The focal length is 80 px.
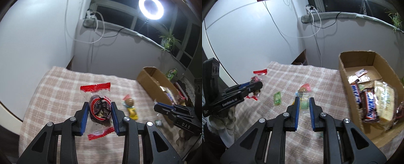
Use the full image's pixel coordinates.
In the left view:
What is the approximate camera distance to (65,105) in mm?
171

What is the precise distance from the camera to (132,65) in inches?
27.49

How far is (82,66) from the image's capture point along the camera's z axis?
27.84 inches

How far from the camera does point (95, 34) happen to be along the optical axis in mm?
519

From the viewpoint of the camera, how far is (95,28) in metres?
0.47

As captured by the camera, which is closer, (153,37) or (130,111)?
(130,111)

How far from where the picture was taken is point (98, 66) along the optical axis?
709 millimetres

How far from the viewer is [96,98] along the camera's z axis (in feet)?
0.33

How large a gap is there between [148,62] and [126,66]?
24.8 centimetres

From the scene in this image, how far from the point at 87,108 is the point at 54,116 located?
10.7 centimetres

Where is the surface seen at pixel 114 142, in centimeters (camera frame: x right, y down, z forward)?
(3.0, 13.0, 13.1)

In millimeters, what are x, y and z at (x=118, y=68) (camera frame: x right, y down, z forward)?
(165, -124, 726)

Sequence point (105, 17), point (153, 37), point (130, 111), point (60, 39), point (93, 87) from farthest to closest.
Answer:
point (105, 17) → point (153, 37) → point (60, 39) → point (130, 111) → point (93, 87)

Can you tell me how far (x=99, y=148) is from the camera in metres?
0.12

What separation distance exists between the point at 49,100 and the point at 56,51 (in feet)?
0.73

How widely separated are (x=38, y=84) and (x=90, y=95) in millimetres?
187

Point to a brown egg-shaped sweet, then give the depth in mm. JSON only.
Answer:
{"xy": [129, 102], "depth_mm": 205}

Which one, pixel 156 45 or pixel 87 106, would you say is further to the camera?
pixel 156 45
